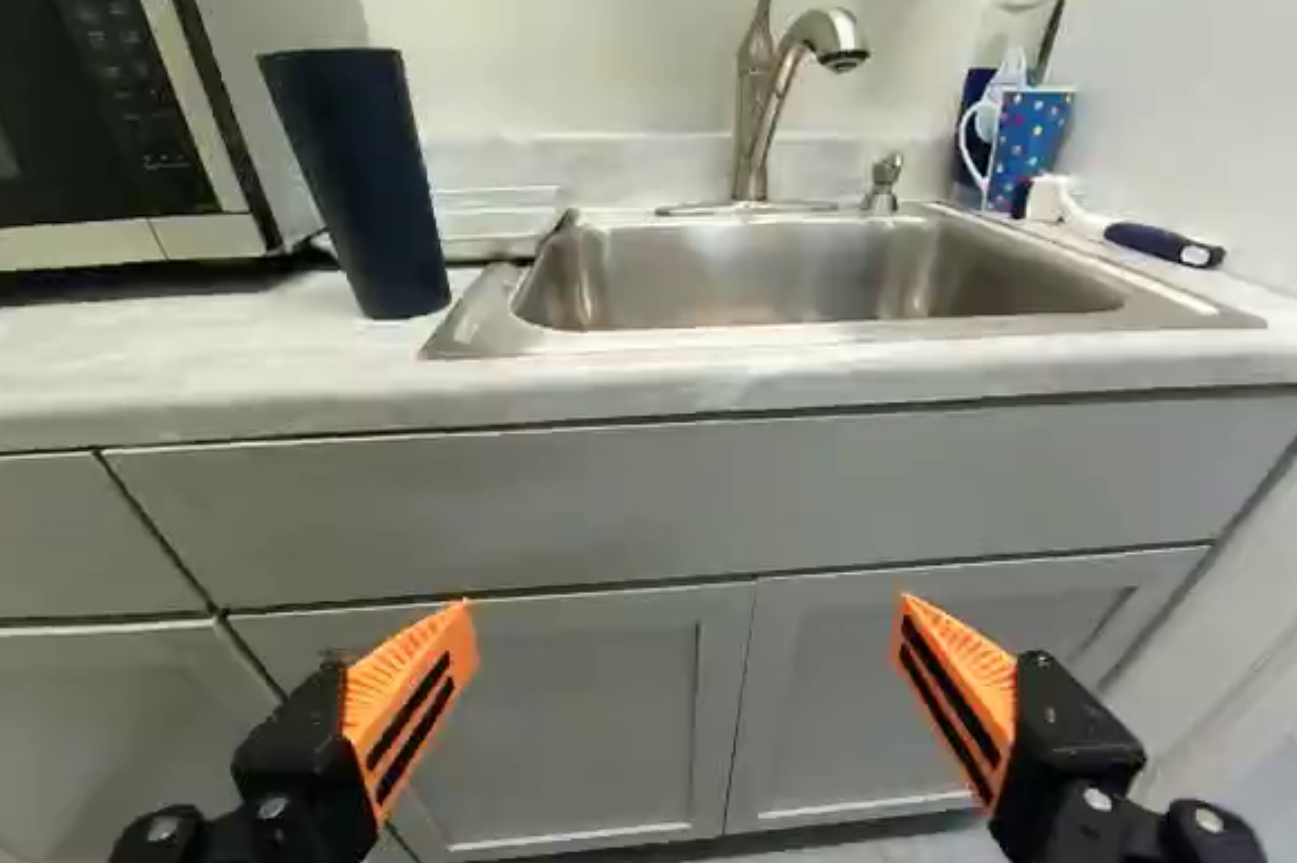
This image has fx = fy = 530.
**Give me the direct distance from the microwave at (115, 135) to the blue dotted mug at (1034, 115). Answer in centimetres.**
About 94.5 cm

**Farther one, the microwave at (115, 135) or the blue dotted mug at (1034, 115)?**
The blue dotted mug

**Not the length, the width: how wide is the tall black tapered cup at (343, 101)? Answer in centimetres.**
About 7.6 cm

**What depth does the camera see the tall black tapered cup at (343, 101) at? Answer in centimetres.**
About 33.1 cm

